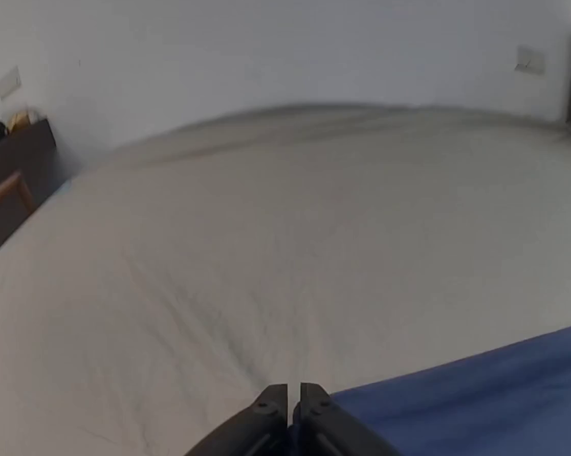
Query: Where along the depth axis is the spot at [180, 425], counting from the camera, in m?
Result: 0.179 meters.
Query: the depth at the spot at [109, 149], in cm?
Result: 104.1 centimeters.
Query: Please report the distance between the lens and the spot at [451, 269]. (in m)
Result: 0.282 meters.
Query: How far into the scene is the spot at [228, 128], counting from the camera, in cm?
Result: 84.2 centimeters.
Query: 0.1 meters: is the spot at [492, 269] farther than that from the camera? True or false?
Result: True.
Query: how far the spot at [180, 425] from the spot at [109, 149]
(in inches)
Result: 46.5 inches.
